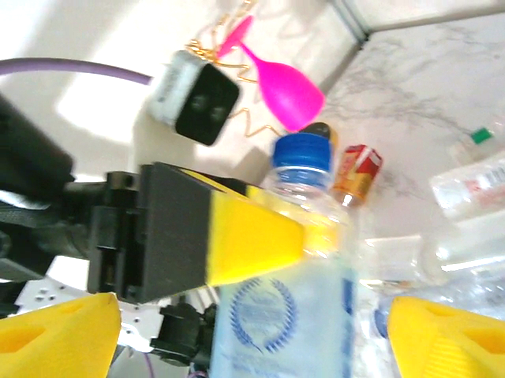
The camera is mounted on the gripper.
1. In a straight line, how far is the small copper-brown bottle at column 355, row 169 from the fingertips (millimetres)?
438 millimeters
